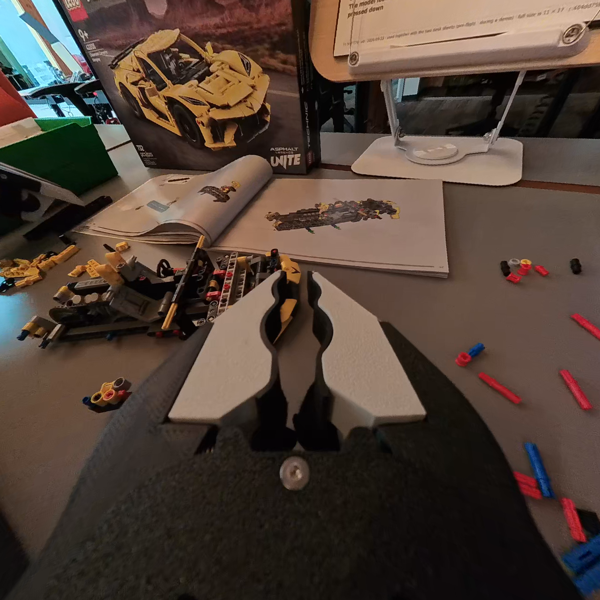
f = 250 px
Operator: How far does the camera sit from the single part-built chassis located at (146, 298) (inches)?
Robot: about 9.0in
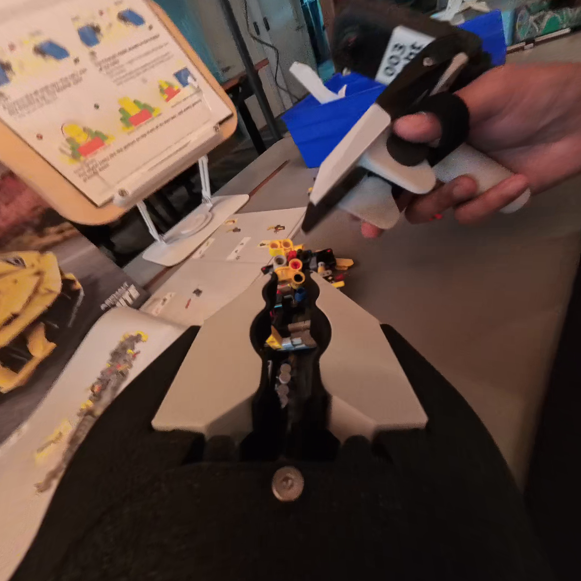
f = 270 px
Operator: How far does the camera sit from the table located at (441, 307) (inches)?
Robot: about 8.5in
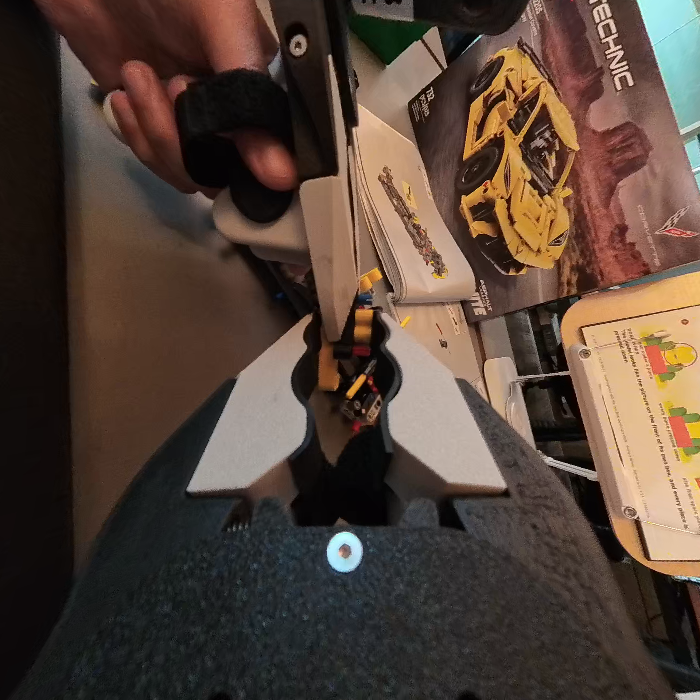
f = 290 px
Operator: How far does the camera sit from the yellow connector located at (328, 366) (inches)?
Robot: about 5.4in
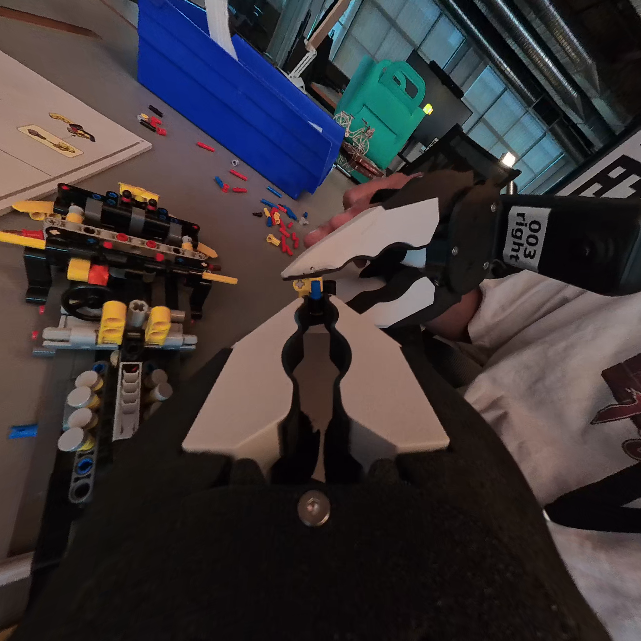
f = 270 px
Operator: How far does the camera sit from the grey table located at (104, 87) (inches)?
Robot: about 12.5in
